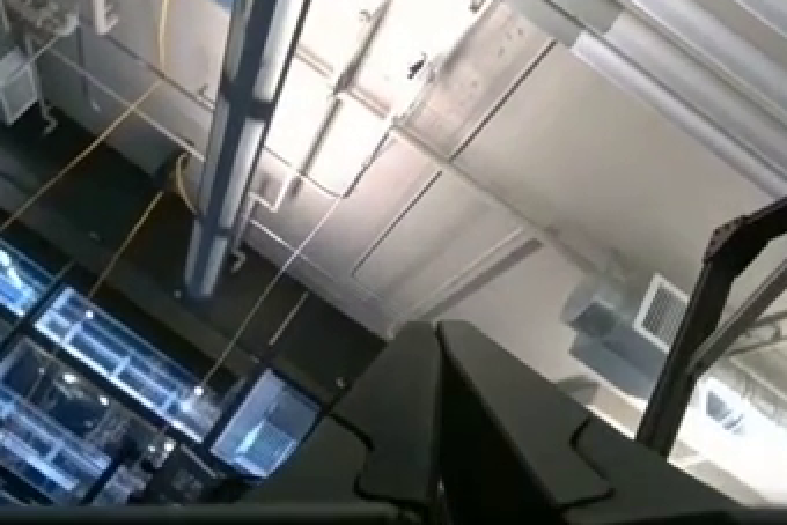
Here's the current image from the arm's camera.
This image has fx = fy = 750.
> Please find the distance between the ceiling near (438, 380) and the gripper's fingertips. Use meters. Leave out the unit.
0.022
